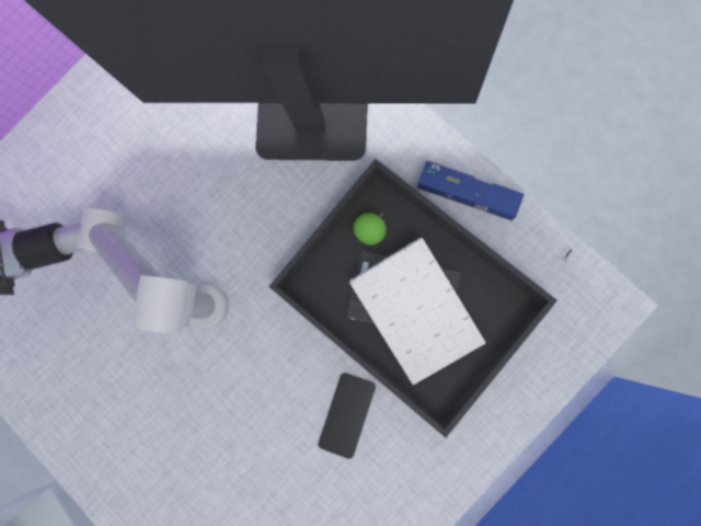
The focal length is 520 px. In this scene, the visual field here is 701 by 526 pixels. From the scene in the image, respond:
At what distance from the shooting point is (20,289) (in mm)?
1044

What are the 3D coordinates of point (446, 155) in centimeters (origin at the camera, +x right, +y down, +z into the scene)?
(18.4, -20.8, 99.9)

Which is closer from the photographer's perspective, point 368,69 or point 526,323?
point 368,69

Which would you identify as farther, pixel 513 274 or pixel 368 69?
pixel 513 274

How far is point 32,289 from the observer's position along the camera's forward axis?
104.2 cm

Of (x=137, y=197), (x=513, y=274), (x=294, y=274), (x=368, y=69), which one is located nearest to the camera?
(x=368, y=69)

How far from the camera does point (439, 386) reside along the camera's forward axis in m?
0.949

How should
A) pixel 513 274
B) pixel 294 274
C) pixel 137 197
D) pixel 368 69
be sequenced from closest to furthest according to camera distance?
pixel 368 69
pixel 513 274
pixel 294 274
pixel 137 197

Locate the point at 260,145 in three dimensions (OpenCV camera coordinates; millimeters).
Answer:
(-178, -232, 1024)

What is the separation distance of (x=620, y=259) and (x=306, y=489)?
1.308m

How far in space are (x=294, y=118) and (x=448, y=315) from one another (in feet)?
1.480

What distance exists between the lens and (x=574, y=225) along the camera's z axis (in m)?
1.740

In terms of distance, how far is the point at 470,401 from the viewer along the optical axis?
2.862ft

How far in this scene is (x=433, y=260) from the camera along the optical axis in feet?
2.952

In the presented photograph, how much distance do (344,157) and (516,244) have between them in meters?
0.366

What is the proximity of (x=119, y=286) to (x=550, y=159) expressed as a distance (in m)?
1.417

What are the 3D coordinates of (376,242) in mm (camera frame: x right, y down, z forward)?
(47, -37, 953)

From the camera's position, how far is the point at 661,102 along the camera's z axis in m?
1.761

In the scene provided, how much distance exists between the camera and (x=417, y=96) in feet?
2.956

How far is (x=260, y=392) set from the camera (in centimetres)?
97.9

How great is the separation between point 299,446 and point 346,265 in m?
0.347

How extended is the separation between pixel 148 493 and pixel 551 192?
1.480 metres
